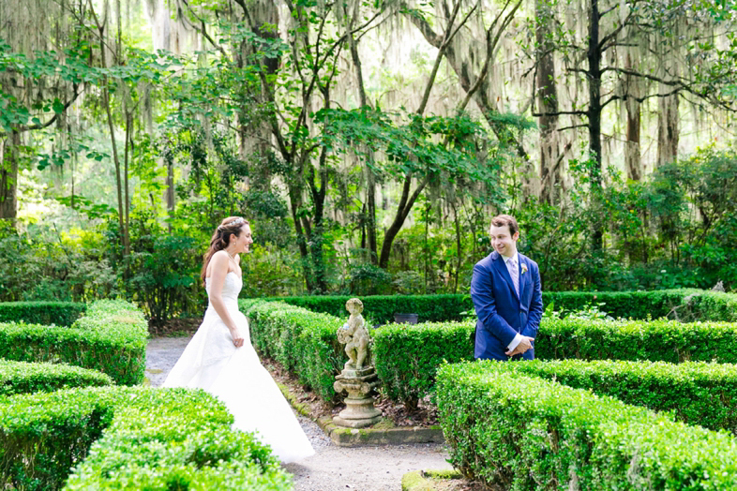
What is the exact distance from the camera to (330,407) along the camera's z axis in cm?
602

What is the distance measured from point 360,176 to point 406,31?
3562mm

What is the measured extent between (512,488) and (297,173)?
36.7ft

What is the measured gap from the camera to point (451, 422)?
380 cm

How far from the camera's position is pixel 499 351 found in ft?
13.9

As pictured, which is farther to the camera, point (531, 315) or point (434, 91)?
point (434, 91)

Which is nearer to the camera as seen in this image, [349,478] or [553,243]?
[349,478]

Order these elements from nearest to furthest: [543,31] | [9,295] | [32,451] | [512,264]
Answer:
[32,451] → [512,264] → [9,295] → [543,31]

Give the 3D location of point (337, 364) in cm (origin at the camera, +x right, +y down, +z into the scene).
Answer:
(-30, 113, 593)

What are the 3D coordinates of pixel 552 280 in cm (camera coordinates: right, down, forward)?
(402, 77, 1356)

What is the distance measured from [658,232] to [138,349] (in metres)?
12.8

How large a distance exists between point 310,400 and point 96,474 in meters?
4.76

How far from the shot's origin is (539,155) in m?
16.6

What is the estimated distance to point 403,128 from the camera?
43.9 ft

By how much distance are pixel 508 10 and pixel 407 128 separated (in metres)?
6.20

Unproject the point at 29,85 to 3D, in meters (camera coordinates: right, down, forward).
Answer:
(-6.74, -3.18, 12.38)

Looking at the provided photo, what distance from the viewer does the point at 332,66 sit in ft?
46.8

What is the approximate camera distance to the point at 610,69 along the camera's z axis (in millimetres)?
14109

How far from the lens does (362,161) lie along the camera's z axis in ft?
41.9

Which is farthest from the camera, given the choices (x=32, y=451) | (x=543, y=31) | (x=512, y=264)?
(x=543, y=31)

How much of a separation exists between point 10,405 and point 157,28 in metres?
12.2

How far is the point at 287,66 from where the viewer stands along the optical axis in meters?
13.6

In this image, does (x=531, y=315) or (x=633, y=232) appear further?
(x=633, y=232)
